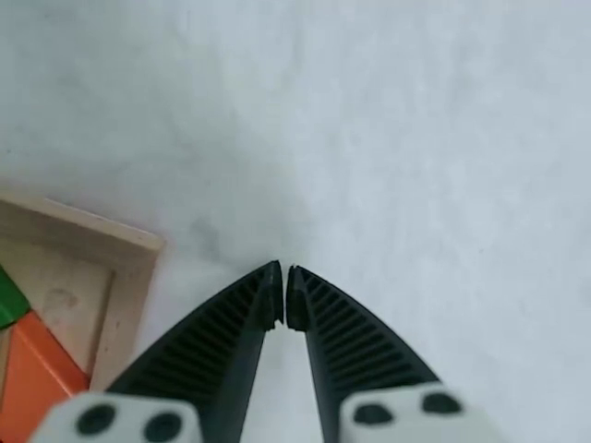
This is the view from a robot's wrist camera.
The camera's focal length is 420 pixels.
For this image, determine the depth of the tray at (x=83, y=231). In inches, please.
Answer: 4.4 in
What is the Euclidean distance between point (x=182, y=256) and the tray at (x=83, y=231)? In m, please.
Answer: 0.027 m
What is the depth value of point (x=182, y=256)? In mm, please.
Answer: 125 mm
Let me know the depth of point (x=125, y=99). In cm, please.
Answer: 10.8 cm
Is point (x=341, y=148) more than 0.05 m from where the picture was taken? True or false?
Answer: true
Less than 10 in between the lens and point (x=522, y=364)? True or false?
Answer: true
